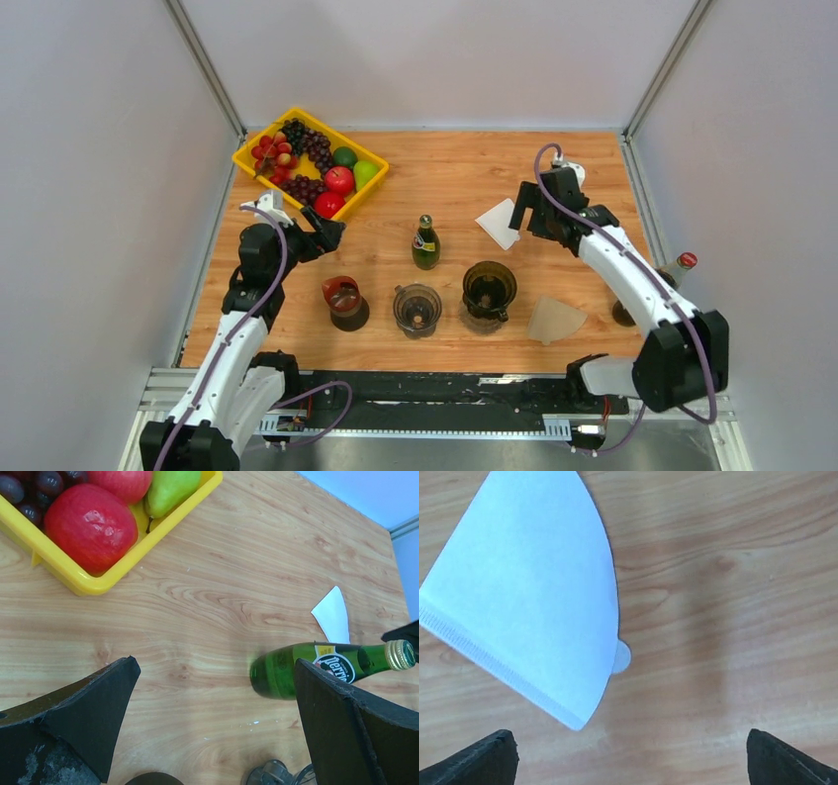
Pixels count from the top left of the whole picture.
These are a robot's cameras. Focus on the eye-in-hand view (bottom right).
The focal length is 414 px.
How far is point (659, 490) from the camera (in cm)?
20.1
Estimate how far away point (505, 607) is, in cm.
21.9
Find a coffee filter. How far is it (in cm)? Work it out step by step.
Position in the image: (526, 587)
Edge pixels: (488, 671), (598, 510)
Apparent span = sqrt((598 - 488)**2 + (671 - 510)**2) = 195 px
Real span ~ 10.4 cm
Distance = focal length * real span / apparent span = 414 * 10.4 / 195 = 22.1 cm
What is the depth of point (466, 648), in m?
0.226
